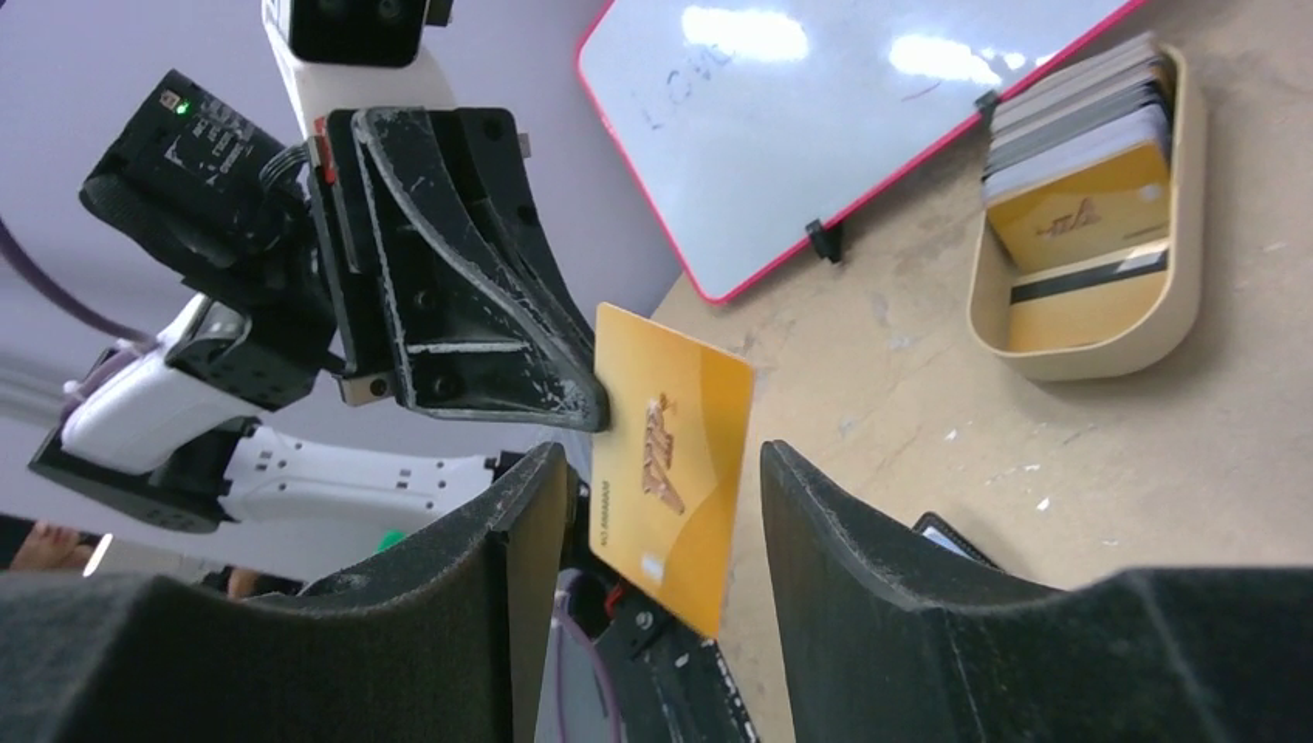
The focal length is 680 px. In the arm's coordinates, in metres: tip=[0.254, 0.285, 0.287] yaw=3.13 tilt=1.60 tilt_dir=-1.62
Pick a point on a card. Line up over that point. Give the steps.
Card: at (668, 452)
Going straight down, the gripper lands at: (735, 487)
Gap right in the picture: about -0.017 m
Gap up in the picture: about 0.017 m
Picture right, in the arm's axes = (cos(yaw), sin(yaw)) = (cos(3.13), sin(3.13)) = (-1.000, 0.012)
Picture up, in the arm's axes = (-sin(yaw), cos(yaw)) = (-0.012, -1.000)
Move = gap right * picture right + gap up * picture up = -0.017 * (-1.000, 0.012) + 0.017 * (-0.012, -1.000) = (0.017, -0.017) m
Goal = tip + move = (0.254, 0.285) + (0.017, -0.017) = (0.271, 0.268) m
Length of the move = sqrt(0.017^2 + (-0.017)^2) = 0.024 m
Lined up already (within 0.02 m)? 0.024 >= 0.02, so no
